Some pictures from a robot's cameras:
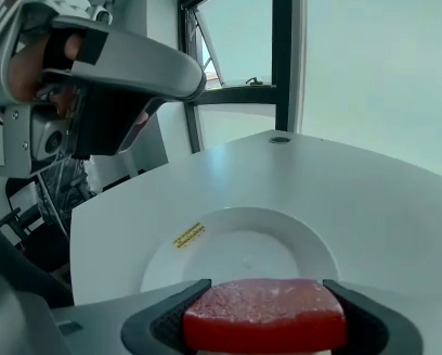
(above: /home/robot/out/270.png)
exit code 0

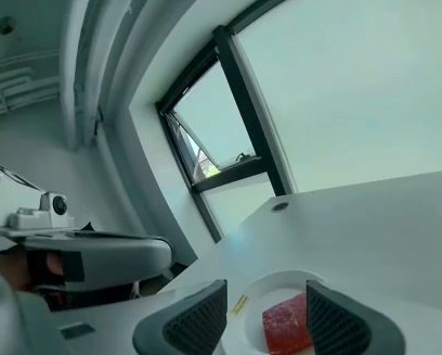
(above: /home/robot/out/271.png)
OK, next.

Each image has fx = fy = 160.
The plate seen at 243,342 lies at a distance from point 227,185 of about 1190mm.
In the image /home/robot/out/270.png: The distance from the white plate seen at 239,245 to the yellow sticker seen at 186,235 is 55mm.
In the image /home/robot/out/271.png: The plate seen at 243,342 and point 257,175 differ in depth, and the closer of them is the plate seen at 243,342.
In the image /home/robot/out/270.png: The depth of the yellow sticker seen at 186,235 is 162mm.
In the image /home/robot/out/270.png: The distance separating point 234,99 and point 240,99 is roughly 61mm.
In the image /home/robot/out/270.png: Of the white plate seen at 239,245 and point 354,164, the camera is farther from point 354,164.
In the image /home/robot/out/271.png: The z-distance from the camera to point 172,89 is 1343mm.
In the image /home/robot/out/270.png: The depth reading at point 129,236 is 179mm.
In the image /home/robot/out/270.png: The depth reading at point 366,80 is 474mm.
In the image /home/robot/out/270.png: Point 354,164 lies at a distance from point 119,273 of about 406mm.
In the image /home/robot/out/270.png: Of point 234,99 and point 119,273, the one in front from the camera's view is point 119,273.
